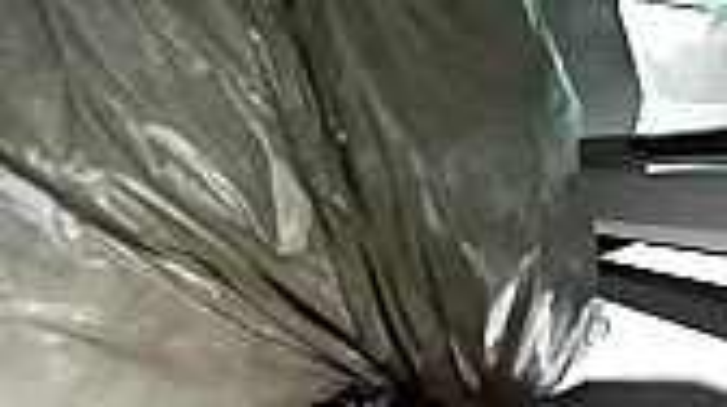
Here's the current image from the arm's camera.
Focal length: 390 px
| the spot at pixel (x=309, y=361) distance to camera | 13.6 centimetres |
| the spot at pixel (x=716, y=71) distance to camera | 98.6 centimetres |
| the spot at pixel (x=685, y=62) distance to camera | 104.4 centimetres |
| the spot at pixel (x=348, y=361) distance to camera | 13.7 centimetres |
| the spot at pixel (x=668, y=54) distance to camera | 107.7 centimetres |
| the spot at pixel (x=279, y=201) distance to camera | 13.5 centimetres |
